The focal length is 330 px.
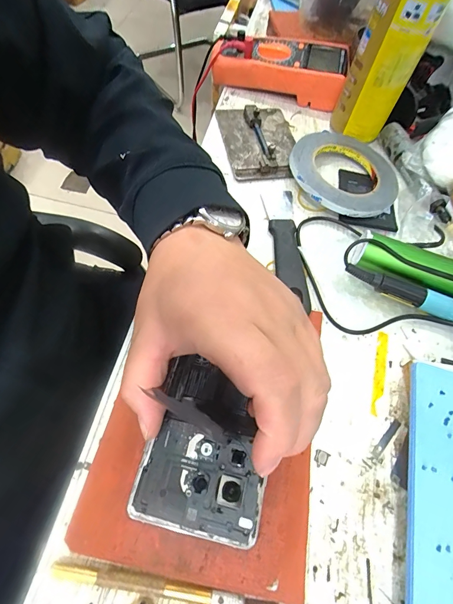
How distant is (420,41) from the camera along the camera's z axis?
1.073 ft

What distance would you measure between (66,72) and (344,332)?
1.009 feet

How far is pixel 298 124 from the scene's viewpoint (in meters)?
0.438

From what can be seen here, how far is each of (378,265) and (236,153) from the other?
0.209 m

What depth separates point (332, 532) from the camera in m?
0.223

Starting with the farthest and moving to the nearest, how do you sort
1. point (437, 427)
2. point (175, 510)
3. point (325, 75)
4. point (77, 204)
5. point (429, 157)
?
point (77, 204) > point (325, 75) > point (429, 157) > point (437, 427) > point (175, 510)

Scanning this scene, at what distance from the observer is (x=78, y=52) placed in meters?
0.258

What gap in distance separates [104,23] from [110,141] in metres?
0.138

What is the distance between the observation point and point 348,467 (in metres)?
0.244

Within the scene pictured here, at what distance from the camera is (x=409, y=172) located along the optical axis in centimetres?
38.5

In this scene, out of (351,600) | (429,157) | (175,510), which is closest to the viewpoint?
(175,510)

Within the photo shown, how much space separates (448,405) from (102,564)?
0.842ft

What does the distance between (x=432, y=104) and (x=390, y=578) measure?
0.496m

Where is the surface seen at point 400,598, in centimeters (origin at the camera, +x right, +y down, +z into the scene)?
(11.0, 18.7, 21.0)

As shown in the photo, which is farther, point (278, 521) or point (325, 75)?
point (325, 75)

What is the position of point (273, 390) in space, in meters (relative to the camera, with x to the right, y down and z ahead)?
(0.020, 0.037, 0.139)

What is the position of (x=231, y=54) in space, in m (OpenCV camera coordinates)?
(0.007, -0.327, 0.440)

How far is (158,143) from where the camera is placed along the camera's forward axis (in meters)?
0.249

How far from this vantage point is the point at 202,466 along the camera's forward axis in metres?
0.189

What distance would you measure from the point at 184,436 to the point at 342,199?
28.0 centimetres

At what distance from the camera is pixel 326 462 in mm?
243

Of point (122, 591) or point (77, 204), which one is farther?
point (77, 204)

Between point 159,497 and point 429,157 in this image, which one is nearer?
point 159,497
